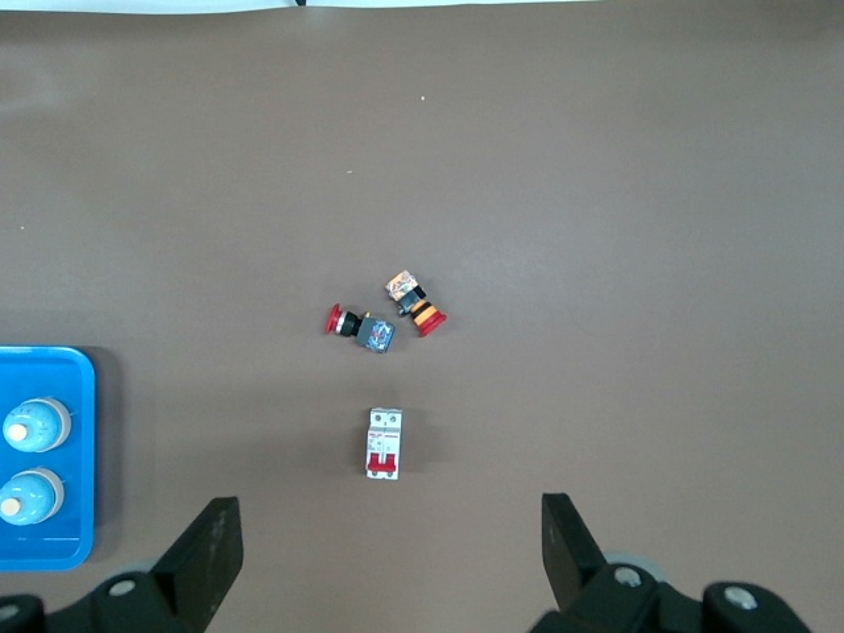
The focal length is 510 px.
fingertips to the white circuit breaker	42.5cm
